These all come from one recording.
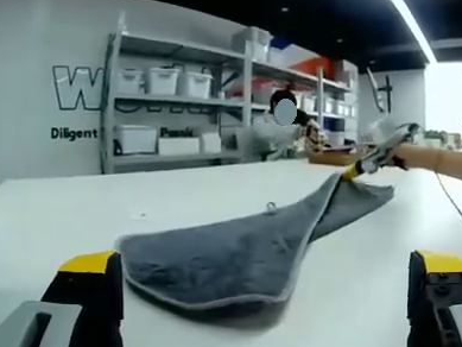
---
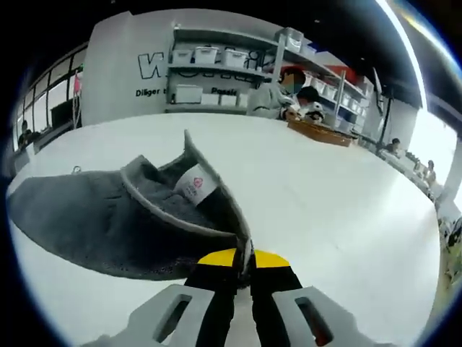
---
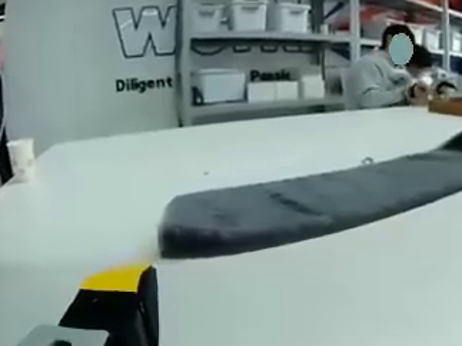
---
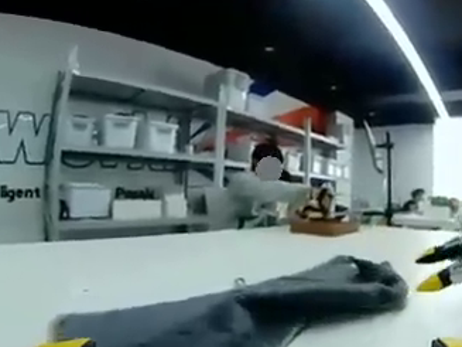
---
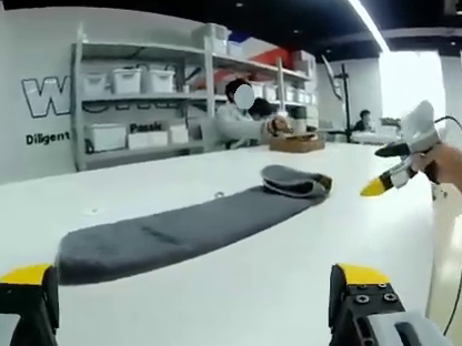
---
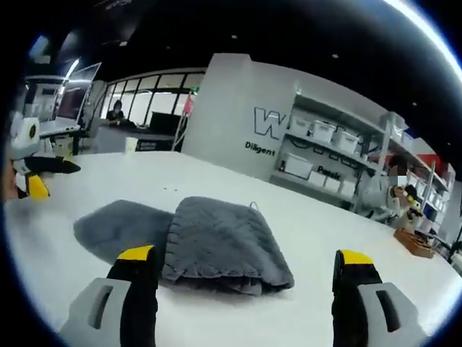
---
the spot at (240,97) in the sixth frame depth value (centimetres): 255.9
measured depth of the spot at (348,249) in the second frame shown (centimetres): 14.6
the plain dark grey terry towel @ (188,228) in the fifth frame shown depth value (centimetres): 38.4
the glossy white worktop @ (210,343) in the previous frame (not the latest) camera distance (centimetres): 16.8
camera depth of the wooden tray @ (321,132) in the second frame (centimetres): 63.5
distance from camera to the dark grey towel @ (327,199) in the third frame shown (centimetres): 38.5
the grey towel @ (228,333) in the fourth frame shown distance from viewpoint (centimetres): 30.8
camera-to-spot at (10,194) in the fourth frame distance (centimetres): 205.9
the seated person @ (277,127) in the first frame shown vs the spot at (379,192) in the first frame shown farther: seated person @ (277,127) in the first frame shown
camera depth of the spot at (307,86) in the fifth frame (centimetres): 489.7
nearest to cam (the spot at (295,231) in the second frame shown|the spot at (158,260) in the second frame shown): spot at (158,260) in the second frame shown
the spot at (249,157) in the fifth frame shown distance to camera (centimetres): 119.1
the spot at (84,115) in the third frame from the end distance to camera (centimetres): 255.5
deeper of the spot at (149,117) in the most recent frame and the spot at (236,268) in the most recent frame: spot at (149,117) in the most recent frame
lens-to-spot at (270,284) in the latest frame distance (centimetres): 16.2
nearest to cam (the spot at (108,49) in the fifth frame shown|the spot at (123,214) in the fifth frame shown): spot at (123,214) in the fifth frame shown
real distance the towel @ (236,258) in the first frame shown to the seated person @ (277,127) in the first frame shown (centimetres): 166.1
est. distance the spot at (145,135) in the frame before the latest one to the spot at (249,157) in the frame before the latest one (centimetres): 160.0
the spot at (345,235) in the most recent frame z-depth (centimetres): 41.7
